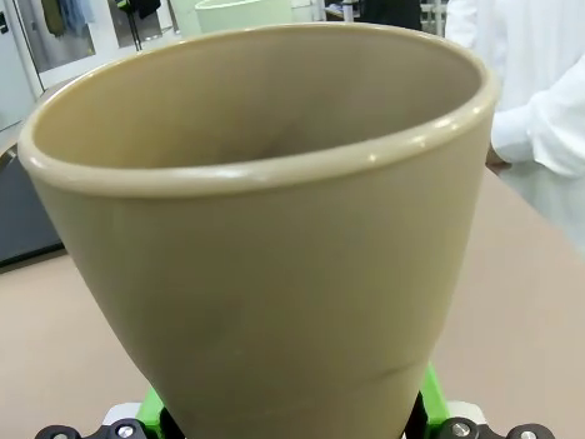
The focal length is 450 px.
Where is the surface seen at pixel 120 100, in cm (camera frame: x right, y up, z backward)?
(-3.8, 2.6, -9.3)

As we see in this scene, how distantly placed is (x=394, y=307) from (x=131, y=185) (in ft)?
0.129

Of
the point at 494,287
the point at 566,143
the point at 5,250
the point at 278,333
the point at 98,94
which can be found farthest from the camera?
the point at 566,143

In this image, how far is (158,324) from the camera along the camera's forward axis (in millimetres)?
62

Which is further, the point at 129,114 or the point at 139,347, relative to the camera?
the point at 129,114

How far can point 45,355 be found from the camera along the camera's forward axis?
0.887ft

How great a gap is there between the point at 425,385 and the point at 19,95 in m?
4.456

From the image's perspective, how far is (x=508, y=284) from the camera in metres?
0.265

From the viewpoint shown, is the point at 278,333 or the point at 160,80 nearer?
the point at 278,333

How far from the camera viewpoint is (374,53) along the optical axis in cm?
9.8

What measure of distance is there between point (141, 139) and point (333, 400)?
7.0 centimetres

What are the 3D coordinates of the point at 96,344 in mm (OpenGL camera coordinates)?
(-130, -82, -274)

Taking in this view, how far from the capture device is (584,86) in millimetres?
432

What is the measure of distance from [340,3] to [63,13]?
2284 millimetres

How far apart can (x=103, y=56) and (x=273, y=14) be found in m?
4.002

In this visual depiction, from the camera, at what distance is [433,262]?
2.47 inches

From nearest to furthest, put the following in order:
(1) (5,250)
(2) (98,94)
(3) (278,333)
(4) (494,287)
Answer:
(3) (278,333) → (2) (98,94) → (4) (494,287) → (1) (5,250)

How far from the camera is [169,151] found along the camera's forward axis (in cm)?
10.7

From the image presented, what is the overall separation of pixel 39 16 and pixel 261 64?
14.022 feet

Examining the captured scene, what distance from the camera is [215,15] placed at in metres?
0.351

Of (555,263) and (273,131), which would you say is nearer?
(273,131)

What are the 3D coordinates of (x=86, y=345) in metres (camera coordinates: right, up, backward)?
(-0.138, -0.083, -0.274)

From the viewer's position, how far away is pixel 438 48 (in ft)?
0.270
